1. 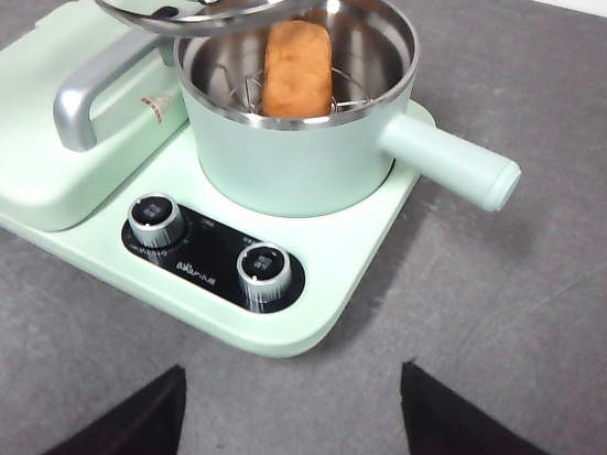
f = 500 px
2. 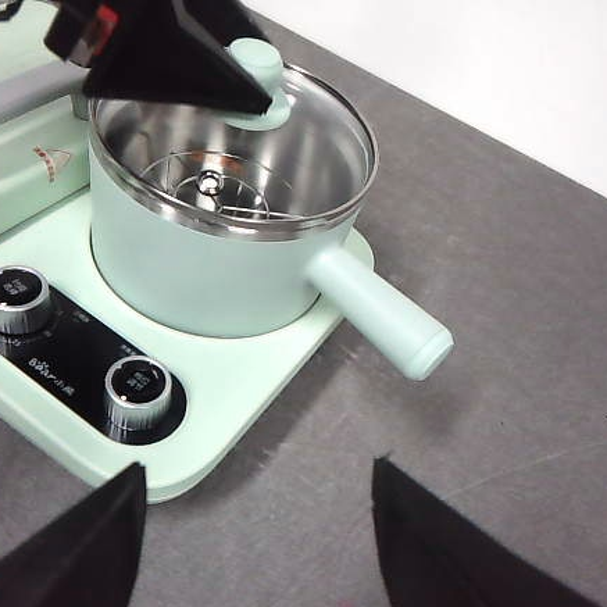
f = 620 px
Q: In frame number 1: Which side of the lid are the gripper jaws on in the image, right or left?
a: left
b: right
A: b: right
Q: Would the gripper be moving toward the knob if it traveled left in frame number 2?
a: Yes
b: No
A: a: Yes
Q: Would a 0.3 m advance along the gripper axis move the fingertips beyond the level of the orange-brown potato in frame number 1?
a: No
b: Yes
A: b: Yes
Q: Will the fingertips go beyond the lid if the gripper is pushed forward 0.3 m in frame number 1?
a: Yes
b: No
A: a: Yes
